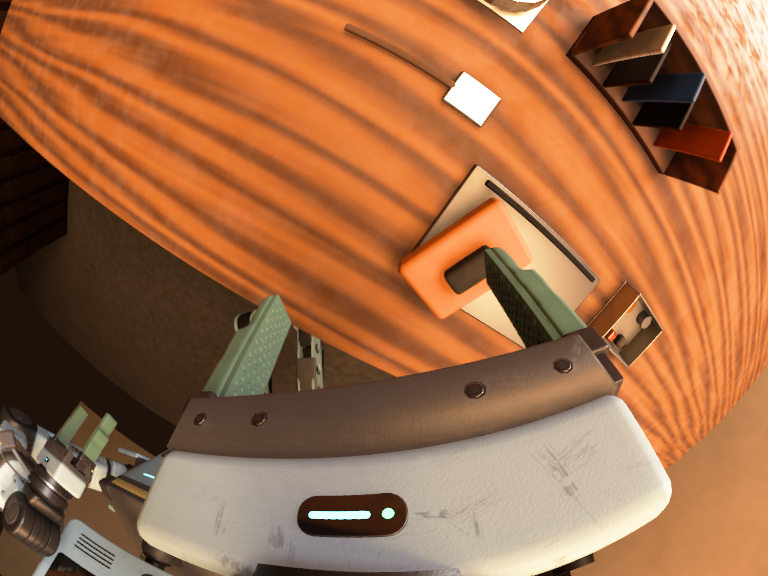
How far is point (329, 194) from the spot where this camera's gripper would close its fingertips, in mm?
212

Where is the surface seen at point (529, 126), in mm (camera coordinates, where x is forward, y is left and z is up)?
(272, -167, 185)

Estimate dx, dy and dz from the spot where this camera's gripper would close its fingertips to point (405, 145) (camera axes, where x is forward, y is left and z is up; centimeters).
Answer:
(14.2, -2.5, 15.6)

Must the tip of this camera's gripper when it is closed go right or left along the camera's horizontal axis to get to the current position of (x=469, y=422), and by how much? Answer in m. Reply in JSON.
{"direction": "right", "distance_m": 0.018}

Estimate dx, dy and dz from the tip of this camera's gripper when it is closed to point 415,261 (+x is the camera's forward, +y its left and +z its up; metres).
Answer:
(0.166, -0.036, 0.029)

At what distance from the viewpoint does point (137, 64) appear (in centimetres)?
22.1

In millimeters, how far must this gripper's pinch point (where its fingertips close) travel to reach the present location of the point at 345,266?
222

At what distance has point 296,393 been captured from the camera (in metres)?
0.067

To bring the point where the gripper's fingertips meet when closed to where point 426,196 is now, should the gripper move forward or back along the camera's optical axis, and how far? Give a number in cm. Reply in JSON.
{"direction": "forward", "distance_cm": 16.9}

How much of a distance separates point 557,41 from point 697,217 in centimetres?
39.0

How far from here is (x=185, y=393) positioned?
190.2 cm

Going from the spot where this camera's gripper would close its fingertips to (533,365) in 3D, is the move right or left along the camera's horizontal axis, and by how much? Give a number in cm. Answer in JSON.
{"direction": "right", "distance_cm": 3.4}

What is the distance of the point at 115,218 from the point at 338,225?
181.0 centimetres

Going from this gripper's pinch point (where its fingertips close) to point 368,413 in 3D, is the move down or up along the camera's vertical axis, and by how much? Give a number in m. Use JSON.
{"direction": "down", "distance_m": 0.026}

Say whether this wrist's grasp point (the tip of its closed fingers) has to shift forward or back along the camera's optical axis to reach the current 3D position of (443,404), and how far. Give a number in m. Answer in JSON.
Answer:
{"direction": "back", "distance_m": 0.097}

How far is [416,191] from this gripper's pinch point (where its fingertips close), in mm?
203

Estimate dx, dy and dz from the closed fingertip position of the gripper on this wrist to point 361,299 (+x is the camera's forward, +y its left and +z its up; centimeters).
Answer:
(23.8, 2.9, -1.5)

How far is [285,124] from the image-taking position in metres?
0.284

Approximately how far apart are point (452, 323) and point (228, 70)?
0.446 metres

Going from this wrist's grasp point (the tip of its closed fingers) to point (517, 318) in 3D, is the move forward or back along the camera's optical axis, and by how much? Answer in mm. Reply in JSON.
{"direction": "back", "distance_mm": 43}
